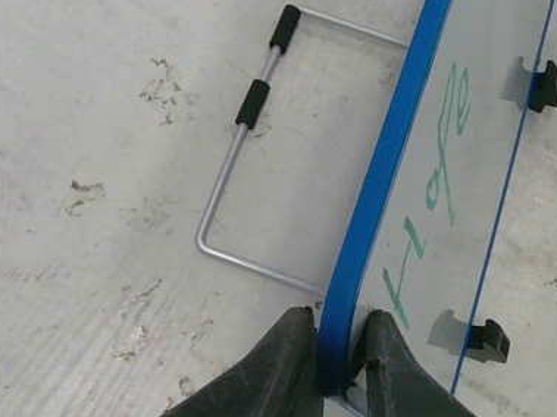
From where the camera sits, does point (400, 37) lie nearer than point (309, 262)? No.
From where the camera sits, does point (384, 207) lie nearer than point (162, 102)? Yes.
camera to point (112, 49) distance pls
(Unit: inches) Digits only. 14
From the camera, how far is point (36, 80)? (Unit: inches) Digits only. 13
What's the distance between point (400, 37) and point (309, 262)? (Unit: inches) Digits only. 6
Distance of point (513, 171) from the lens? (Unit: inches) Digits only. 15
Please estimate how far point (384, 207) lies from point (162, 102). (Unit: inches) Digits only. 9
